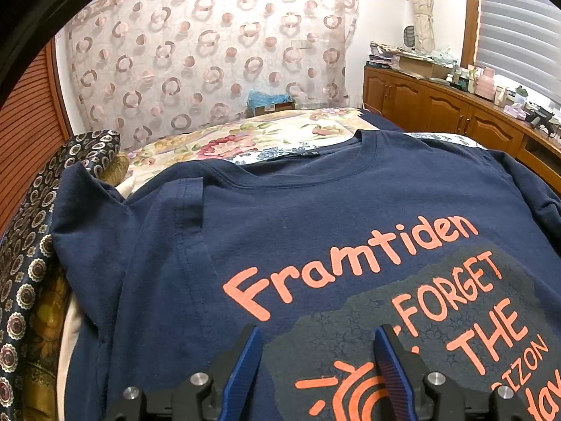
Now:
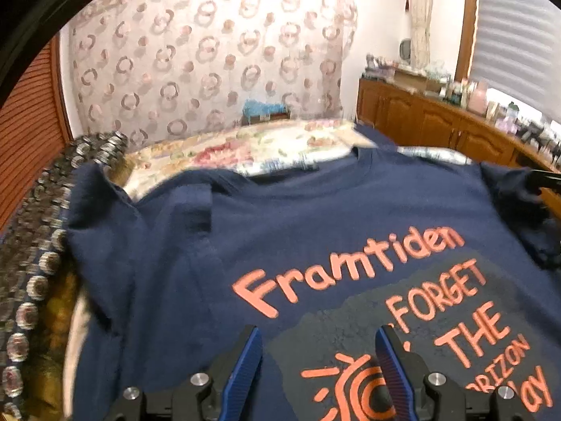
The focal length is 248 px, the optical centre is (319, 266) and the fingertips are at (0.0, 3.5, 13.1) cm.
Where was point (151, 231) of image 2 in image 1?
[140, 229]
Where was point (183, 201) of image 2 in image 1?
[174, 196]
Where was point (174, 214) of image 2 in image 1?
[164, 210]
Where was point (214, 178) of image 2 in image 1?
[208, 170]
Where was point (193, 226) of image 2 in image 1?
[184, 222]
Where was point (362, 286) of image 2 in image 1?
[366, 283]
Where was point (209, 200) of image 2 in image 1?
[200, 194]
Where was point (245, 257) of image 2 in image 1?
[238, 253]
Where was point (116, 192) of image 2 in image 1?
[105, 191]
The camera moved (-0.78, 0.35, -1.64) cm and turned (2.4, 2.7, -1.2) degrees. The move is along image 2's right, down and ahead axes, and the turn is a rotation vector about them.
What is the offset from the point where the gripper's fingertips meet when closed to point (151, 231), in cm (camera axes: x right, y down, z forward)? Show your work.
In image 1: (140, 229)
Lens distortion: too large to triangulate
Estimated depth ≈ 15.3 cm
Right of the camera ≈ -12.5 cm
Down from the camera ≈ -2.6 cm
Offset = (right, down, depth) − fingertips = (-12.5, -2.6, 15.3) − (0.0, 3.5, 13.1) = (-12.5, -6.1, 2.2) cm
Would the fingertips close on that exact spot? no
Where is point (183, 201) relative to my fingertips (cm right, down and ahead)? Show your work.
In image 1: (174, 196)
Lens distortion: too large to triangulate
Estimated depth ≈ 18.1 cm
Right of the camera ≈ -11.4 cm
Down from the camera ≈ -5.5 cm
Offset = (right, down, depth) − fingertips = (-11.4, -5.5, 18.1) − (0.0, 3.5, 13.1) = (-11.4, -9.0, 5.0) cm
Would the fingertips close on that exact spot? no
